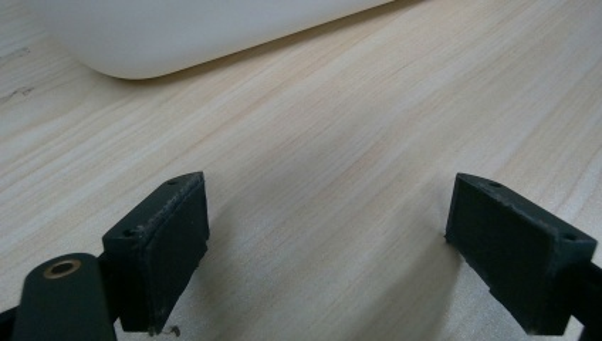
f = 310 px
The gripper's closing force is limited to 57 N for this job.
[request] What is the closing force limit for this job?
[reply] 57 N
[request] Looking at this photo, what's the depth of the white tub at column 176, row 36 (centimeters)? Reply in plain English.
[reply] From the viewpoint of this photo, the white tub at column 176, row 36 is 12.8 centimetres away.
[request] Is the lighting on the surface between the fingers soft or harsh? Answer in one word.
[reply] Soft
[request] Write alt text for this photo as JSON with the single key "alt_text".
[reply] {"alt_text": "Wrist camera view of an open black gripper above a pale wood-grain surface, with the rounded edge of a white object at the top"}
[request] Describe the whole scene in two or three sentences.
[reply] Two black gripper fingers reach in from the lower left and lower right over a surface with a light wood grain. Nothing is held between them. Part of a smooth white object with a rounded corner shows at the top left.
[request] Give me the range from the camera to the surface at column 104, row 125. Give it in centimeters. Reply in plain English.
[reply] Measured from the camera, the surface at column 104, row 125 is 13.4 centimetres away.
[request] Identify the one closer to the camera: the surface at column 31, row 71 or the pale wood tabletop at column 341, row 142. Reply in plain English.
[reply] Between the surface at column 31, row 71 and the pale wood tabletop at column 341, row 142, the lens is nearest to the pale wood tabletop at column 341, row 142.
